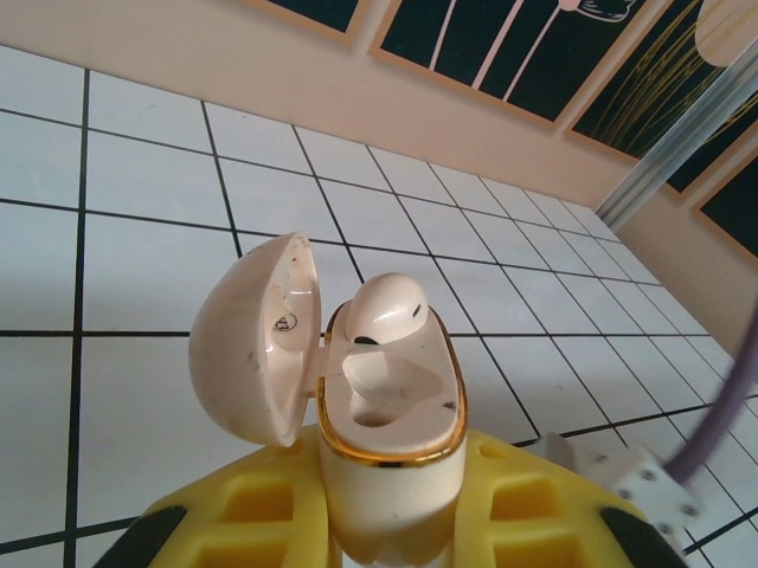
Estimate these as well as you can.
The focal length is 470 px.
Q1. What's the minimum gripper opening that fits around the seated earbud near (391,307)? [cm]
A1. That'd be about 1.5 centimeters.

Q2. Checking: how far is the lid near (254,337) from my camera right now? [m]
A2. 0.059 meters, roughly.

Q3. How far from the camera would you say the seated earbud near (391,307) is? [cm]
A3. Roughly 8.4 centimeters.

